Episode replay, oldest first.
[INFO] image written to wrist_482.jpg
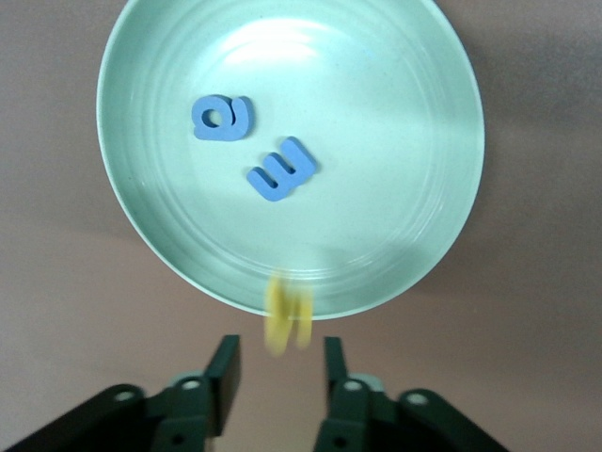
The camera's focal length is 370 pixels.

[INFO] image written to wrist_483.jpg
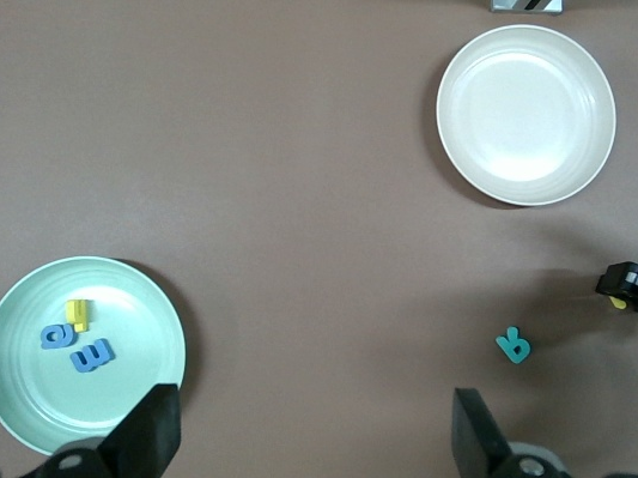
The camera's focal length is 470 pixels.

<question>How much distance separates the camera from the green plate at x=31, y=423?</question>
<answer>about 18.9 inches</answer>
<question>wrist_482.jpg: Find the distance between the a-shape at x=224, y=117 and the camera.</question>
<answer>about 7.7 inches</answer>
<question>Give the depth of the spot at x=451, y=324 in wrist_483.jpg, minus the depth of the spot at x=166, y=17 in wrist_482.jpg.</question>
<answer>12.8 inches</answer>
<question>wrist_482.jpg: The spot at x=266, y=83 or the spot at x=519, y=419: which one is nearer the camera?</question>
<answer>the spot at x=266, y=83</answer>
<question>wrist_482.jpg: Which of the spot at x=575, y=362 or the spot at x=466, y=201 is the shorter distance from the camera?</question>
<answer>the spot at x=466, y=201</answer>
